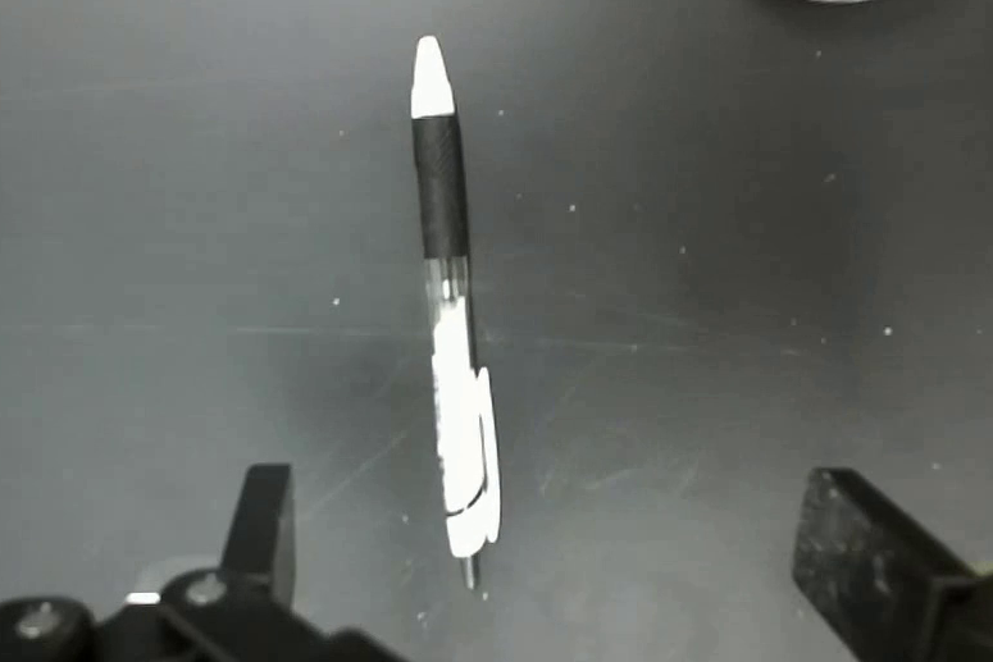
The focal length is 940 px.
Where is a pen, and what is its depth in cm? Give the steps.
Pixel: (464, 407)
Edge pixels: (435, 39), (477, 584)
Apparent size = sqrt((477 - 435)^2 + (584 - 39)^2) = 547 px
True size ≈ 14.2 cm
Depth = focal length * true size / apparent size = 940 * 14.2 / 547 = 24.4 cm
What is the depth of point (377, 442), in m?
0.25
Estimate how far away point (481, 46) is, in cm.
23.6
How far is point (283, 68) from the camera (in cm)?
24.4
